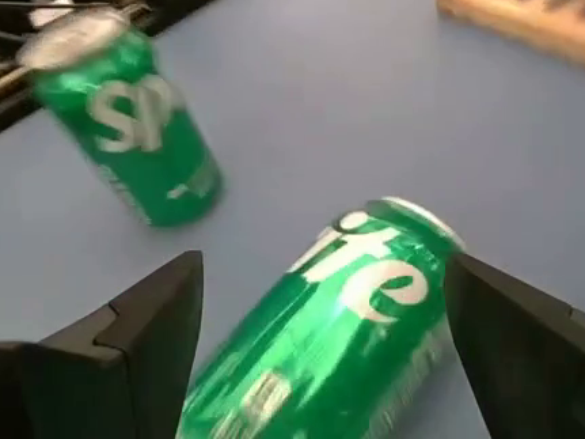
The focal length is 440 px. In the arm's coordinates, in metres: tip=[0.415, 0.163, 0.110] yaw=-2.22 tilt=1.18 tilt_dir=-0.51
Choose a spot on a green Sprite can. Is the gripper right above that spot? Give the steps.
Green Sprite can: pixel (323, 363)
Going straight down, the gripper lands at: (366, 355)
Error right in the picture ≈ -0.013 m
Error up in the picture ≈ -0.004 m
Picture right, in the arm's axes = (cos(yaw), sin(yaw)) = (cos(-2.22), sin(-2.22)) = (-0.605, -0.797)
Picture up, in the arm's axes = (-sin(yaw), cos(yaw)) = (0.797, -0.605)
Move = error right × picture right + error up × picture up = -0.013 × (-0.605, -0.797) + (-0.004) × (0.797, -0.605) = (0.005, 0.013) m
Goal = tip + move = (0.415, 0.163) + (0.005, 0.013) = (0.420, 0.176) m
Length of the move = √(0.005² + 0.013²) = 0.014 m
Lined up (within 0.02 m)? 0.014 < 0.02, so yes
